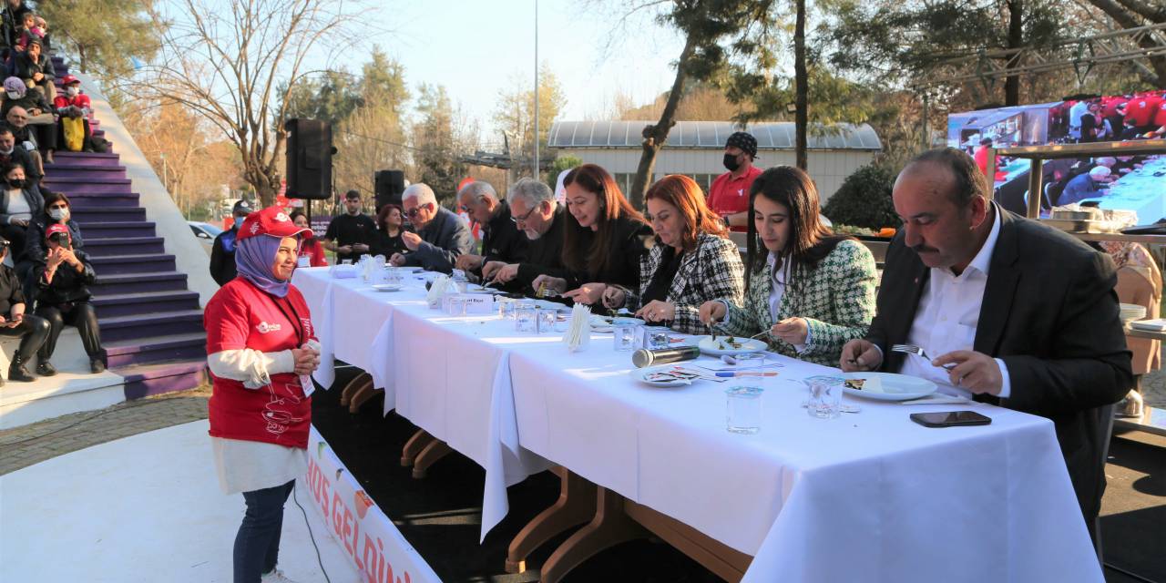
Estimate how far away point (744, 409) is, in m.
1.698
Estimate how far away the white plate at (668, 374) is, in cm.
220.1
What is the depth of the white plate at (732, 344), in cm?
261.1
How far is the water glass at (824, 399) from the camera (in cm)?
181.2
